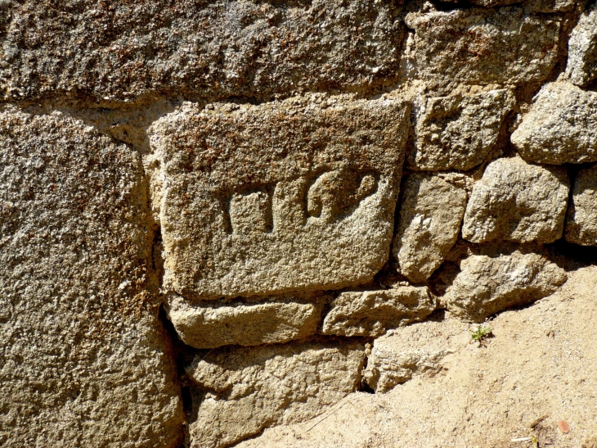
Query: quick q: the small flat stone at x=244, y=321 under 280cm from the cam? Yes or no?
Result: yes
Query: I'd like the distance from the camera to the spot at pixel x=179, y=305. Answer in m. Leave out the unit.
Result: 1.295
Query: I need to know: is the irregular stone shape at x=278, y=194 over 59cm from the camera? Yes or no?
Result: yes
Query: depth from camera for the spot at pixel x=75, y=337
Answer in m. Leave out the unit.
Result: 1.251
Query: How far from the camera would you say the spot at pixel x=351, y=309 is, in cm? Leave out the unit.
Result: 135.2
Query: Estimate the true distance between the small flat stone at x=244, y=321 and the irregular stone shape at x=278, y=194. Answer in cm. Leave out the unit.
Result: 23.1
